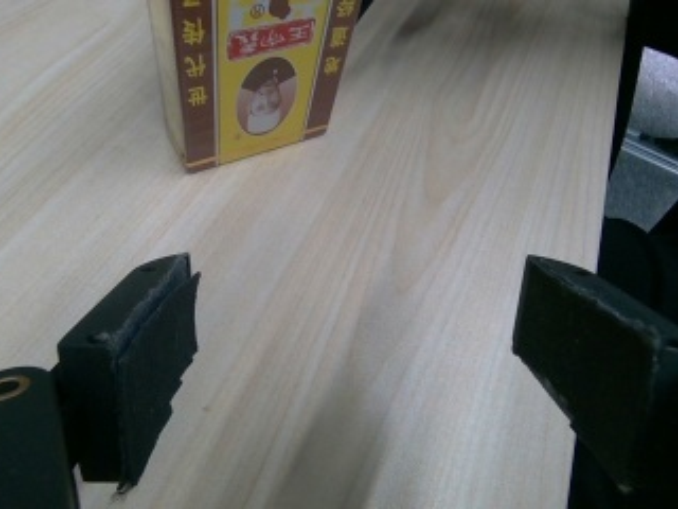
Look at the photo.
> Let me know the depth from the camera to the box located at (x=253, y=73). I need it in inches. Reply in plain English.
The range from the camera to the box located at (x=253, y=73) is 5.7 in.
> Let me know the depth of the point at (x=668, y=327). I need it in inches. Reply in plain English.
The range from the camera to the point at (x=668, y=327) is 2.7 in.
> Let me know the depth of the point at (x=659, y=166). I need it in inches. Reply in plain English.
The range from the camera to the point at (x=659, y=166) is 46.8 in.
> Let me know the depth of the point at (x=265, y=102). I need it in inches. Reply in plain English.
The range from the camera to the point at (x=265, y=102) is 6.1 in.
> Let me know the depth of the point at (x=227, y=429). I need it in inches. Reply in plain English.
The range from the camera to the point at (x=227, y=429) is 4.9 in.
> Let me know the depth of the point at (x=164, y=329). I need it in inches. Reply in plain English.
The range from the camera to the point at (x=164, y=329) is 3.1 in.
